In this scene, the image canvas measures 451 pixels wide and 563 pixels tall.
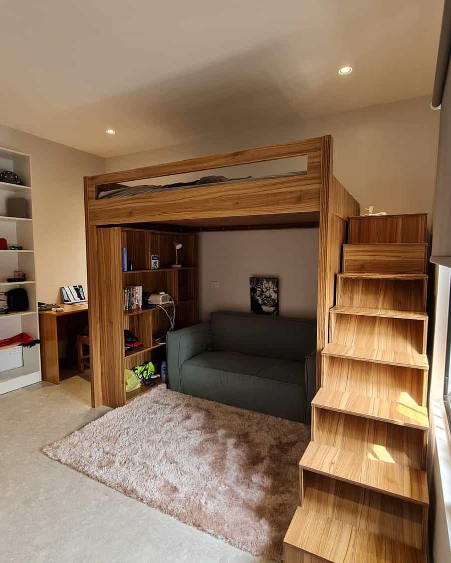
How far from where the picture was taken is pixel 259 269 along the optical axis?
362 centimetres

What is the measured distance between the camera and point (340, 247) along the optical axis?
2.31 m

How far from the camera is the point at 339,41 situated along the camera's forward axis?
2.08 metres

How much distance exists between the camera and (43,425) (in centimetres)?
272

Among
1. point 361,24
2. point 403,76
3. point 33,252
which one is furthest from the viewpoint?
point 33,252

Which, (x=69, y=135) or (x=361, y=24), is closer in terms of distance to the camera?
(x=361, y=24)

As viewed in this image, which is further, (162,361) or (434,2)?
(162,361)

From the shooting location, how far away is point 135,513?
1799 millimetres

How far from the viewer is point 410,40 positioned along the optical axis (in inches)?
80.9

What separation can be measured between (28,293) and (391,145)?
3.95 meters

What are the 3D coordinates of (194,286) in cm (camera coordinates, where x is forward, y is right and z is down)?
(399, -38, 6)

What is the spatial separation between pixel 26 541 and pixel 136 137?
367 cm

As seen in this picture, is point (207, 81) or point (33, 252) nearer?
point (207, 81)

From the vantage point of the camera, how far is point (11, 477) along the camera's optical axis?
2.08 metres

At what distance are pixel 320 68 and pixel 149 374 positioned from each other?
313cm

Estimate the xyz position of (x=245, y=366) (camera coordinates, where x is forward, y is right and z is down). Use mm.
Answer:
(3002, 182, 785)

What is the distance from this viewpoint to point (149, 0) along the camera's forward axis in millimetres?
1735

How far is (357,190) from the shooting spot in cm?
306

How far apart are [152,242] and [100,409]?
5.69ft

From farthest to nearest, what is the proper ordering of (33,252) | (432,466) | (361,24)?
(33,252) > (361,24) > (432,466)

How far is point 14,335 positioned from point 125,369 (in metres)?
1.56

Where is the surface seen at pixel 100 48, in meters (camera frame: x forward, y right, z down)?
(2.16, -0.83, -1.54)

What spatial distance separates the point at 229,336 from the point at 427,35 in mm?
2879
